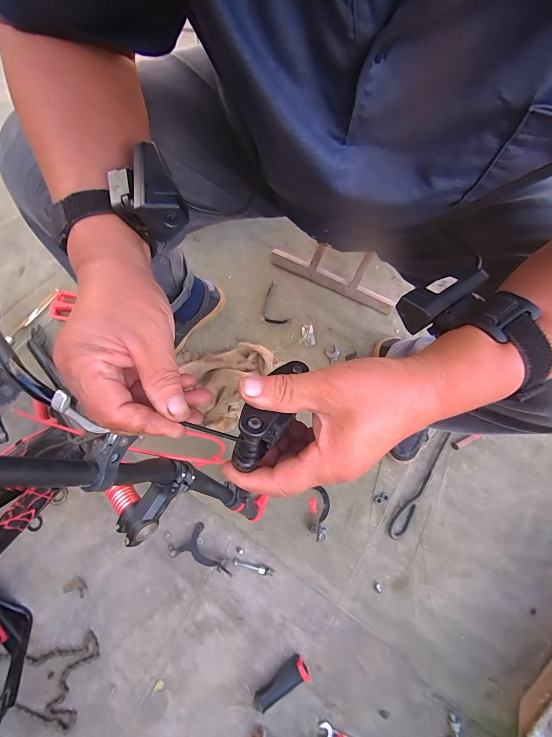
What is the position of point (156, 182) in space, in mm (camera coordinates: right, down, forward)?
(-84, -131, 228)

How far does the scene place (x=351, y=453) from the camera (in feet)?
0.66

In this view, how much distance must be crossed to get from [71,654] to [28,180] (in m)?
0.75

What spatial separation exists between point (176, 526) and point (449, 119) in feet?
2.34

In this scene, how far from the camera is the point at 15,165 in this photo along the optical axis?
296mm

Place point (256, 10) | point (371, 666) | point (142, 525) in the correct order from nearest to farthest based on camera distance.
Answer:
point (256, 10), point (142, 525), point (371, 666)

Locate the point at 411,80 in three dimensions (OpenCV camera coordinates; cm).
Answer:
(7.2, -15.2, 17.1)

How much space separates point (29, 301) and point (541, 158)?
0.95 meters

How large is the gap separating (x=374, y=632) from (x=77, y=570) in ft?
1.90

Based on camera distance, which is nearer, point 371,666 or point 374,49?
point 374,49

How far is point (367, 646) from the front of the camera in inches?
23.49

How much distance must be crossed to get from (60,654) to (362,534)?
594 mm

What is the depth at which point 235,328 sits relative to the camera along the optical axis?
30.08 inches

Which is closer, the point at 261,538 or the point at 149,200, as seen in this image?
the point at 149,200

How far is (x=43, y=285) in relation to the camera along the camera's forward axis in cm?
79.4

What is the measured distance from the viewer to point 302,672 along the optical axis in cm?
56.4

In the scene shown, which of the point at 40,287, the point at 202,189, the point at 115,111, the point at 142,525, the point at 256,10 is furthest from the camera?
the point at 40,287

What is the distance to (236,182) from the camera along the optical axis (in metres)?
0.39

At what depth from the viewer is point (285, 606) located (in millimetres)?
612

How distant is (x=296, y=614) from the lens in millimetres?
608

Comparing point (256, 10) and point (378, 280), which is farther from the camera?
point (378, 280)

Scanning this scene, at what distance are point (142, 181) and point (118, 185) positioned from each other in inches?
0.71

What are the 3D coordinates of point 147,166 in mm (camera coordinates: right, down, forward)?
(-92, -144, 231)
